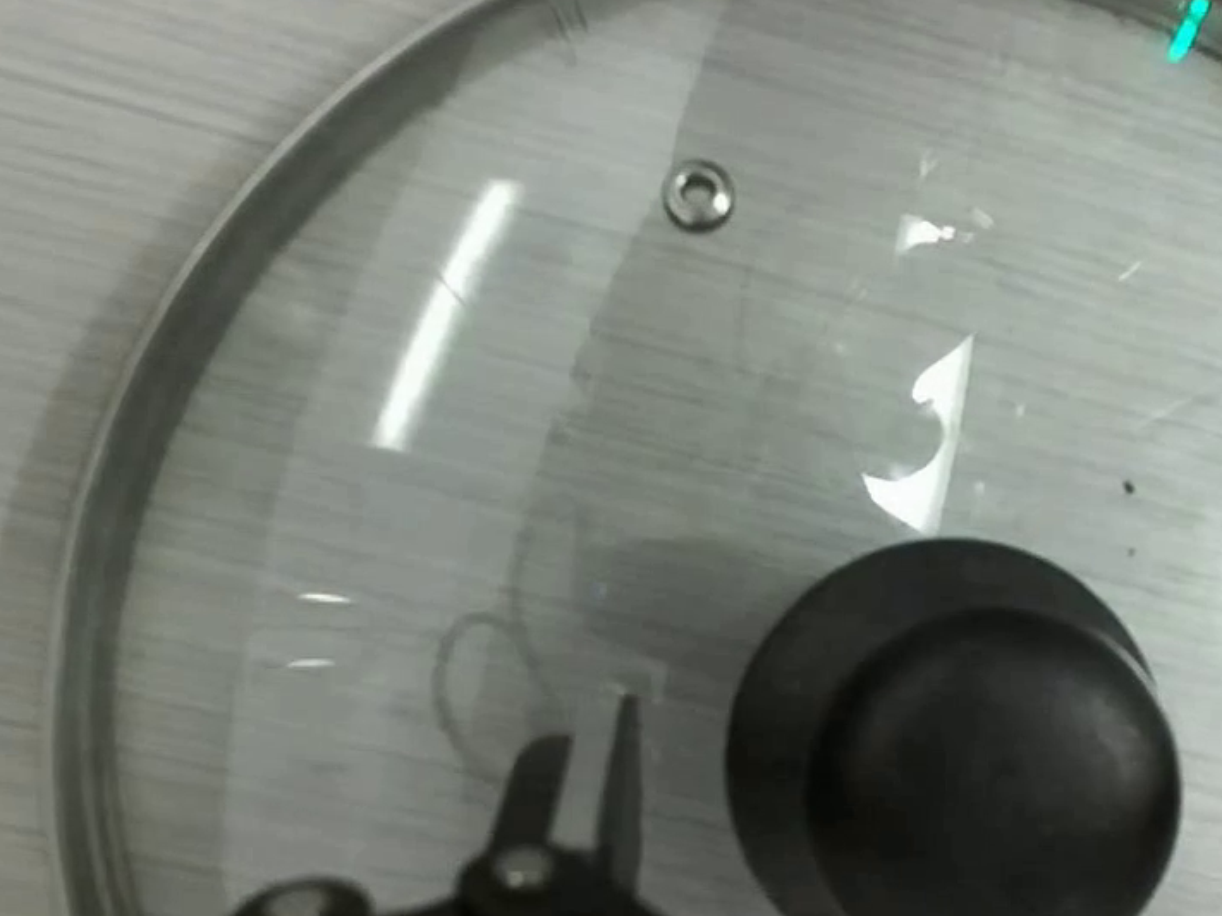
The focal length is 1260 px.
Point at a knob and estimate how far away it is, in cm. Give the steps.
Pixel: (992, 791)
Opposite edges: (726, 762), (1178, 762)
Apparent size = 1178 - 726 = 452 px
Physical size ~ 6.0 cm
Distance = focal length * physical size / apparent size = 1260 * 6.0 / 452 = 16.7 cm
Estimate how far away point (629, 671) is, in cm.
20.9
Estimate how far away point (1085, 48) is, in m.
0.207
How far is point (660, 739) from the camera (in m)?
0.210
